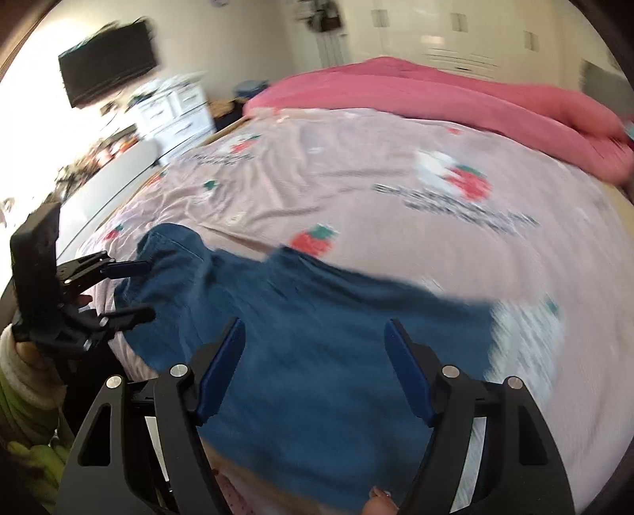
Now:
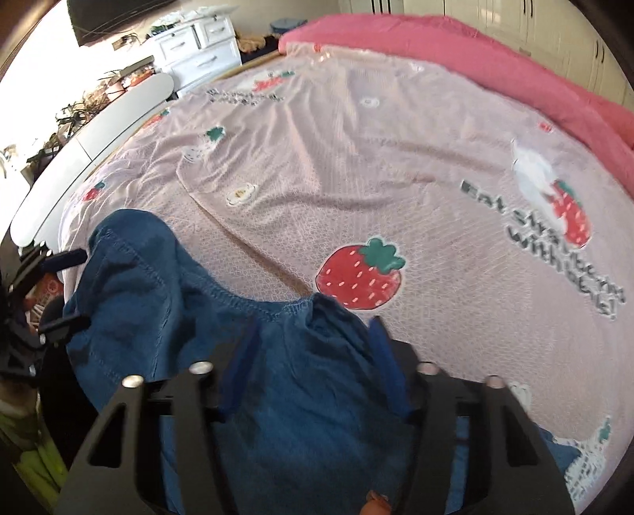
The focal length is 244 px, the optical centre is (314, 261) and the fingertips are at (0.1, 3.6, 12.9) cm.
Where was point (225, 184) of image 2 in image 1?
[224, 215]
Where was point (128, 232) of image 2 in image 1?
[170, 234]
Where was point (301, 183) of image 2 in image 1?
[272, 206]
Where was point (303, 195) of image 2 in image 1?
[274, 212]
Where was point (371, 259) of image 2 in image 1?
[315, 234]
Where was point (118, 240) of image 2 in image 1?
[163, 237]
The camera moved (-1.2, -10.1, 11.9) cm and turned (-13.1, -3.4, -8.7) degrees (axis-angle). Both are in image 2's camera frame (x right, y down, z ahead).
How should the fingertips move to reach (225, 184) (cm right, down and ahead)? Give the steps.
Match in image 1: (224, 215)
Lens distortion: small
Without the rotation = (224, 215) rotated by (13.1, 3.4, 8.7) degrees = (246, 142)
Shift in y = 142 − 184 = -42 px
Pixels from centre = 142 − 261 = -119 px
Depth = (focal length × move down − pixels from centre × move ahead) / shift = (244 × (-10.1) − (-119) × 11.9) / (-42) = (-2464.4 − (-1416.1)) / (-42) = -1048.3 / (-42) = 25.0 cm
Right of the camera ≈ -10.0 cm
Down from the camera ≈ -8.7 cm
Offset = (right, down, depth) − fingertips = (-10.0, -8.7, 25.0) − (0.1, 3.6, 12.9) = (-10.1, -12.3, 12.1) cm
If I closed now, would that point be between the fingertips? no
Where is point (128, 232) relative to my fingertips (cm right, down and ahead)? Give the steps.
Match in image 1: (170, 234)
Lens distortion: large, but it has little effect on this depth
Without the rotation = (170, 234) rotated by (13.1, 3.4, 8.7) degrees = (191, 155)
Shift in y = 155 − 232 = -77 px
Pixels from centre = 155 − 261 = -106 px
Depth = (focal length × move down − pixels from centre × move ahead) / shift = (244 × (-10.1) − (-106) × 11.9) / (-77) = (-2464.4 − (-1261.4)) / (-77) = -1203 / (-77) = 15.6 cm
Right of the camera ≈ -15.3 cm
Down from the camera ≈ -2.4 cm
Offset = (right, down, depth) − fingertips = (-15.3, -2.4, 15.6) − (0.1, 3.6, 12.9) = (-15.4, -6.0, 2.7) cm
If I closed now, would that point be between the fingertips? no
